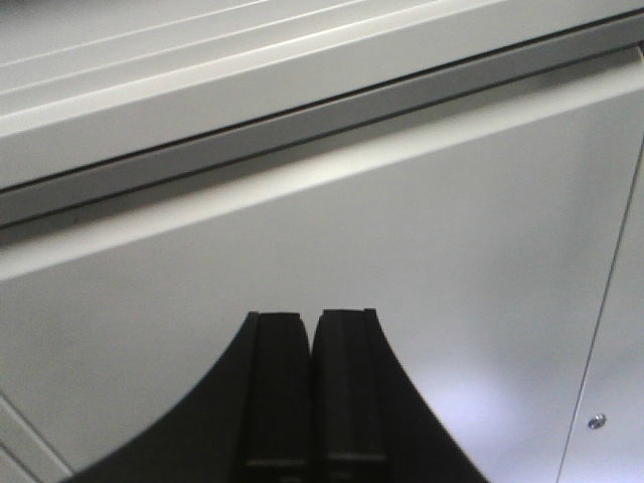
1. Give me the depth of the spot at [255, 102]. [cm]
The spot at [255, 102] sits about 23.5cm away.
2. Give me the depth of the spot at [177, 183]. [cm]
The spot at [177, 183] sits about 26.8cm away.
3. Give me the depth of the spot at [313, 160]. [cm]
The spot at [313, 160] sits about 27.4cm away.
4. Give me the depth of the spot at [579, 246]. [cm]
The spot at [579, 246] sits about 36.0cm away.
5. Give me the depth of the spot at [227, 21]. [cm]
The spot at [227, 21] sits about 27.5cm away.
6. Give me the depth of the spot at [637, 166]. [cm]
The spot at [637, 166] sits about 33.0cm away.
